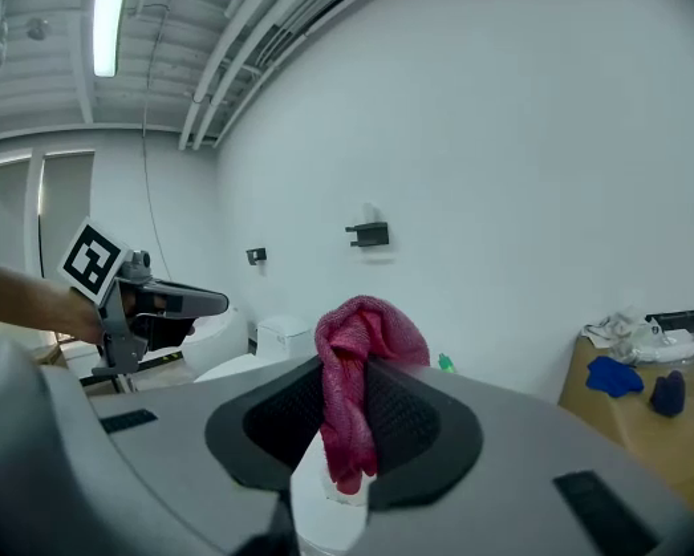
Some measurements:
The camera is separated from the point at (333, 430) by 10 centimeters.
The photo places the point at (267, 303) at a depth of 161 centimeters.
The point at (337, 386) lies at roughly 10 centimeters from the camera.
